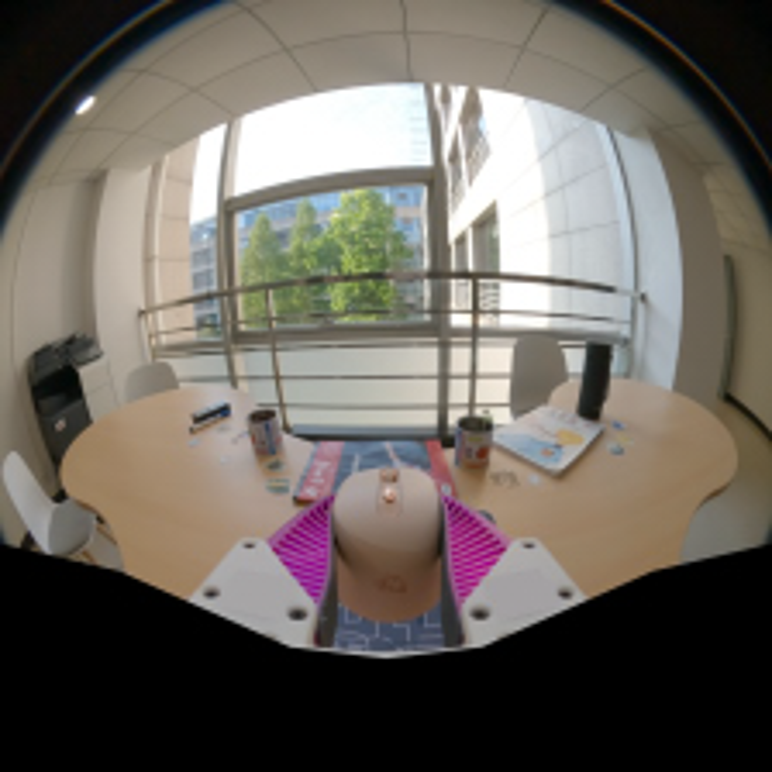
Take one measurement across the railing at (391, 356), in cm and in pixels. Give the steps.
True size ≈ 89.5 cm
Edges: (391, 273), (391, 408)
Apparent size = 408 − 273 = 135 px
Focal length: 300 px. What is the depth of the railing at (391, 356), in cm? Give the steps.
Distance from the camera = focal length × true size / apparent size = 300 × 89.5 / 135 = 198.9 cm
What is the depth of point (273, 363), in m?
1.969
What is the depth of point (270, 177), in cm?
167.2
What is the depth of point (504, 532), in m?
0.390
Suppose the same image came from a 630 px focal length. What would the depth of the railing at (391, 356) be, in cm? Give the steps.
Distance from the camera = focal length × true size / apparent size = 630 × 89.5 / 135 = 417.7 cm
